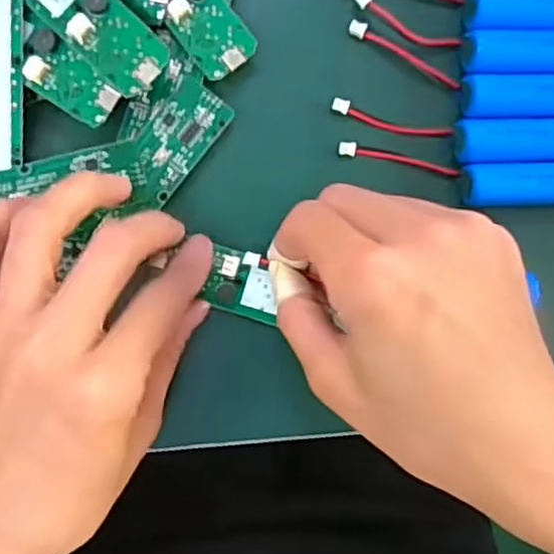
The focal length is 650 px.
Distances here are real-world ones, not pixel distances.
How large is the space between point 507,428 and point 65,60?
0.703 feet

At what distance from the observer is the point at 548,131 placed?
11.24 inches

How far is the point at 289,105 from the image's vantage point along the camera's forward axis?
0.290 meters

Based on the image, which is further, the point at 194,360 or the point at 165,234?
the point at 194,360

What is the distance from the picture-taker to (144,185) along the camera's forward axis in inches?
10.91

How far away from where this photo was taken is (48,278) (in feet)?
0.758

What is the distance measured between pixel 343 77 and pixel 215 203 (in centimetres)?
8.0

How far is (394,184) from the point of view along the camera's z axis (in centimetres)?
29.8

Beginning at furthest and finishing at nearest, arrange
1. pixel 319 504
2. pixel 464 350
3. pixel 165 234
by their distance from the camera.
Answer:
pixel 319 504 > pixel 165 234 > pixel 464 350

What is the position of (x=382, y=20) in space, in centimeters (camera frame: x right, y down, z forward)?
(4.7, -11.5, 29.4)

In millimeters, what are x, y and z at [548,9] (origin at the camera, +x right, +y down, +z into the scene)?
(117, -115, 286)

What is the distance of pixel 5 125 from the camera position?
26.5 centimetres

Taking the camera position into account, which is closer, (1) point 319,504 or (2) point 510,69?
(2) point 510,69

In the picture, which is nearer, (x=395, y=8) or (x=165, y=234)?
(x=165, y=234)

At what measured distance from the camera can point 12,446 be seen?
0.749 ft

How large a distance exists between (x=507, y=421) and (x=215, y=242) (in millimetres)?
140

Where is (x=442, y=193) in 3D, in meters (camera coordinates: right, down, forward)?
(0.075, -0.038, 0.300)

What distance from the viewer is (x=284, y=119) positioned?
29.0 centimetres

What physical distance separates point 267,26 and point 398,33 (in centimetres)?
5.9

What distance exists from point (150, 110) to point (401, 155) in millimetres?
113

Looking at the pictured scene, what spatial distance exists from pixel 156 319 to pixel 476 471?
124mm

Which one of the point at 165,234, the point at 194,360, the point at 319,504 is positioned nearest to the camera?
the point at 165,234

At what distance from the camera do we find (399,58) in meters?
0.297
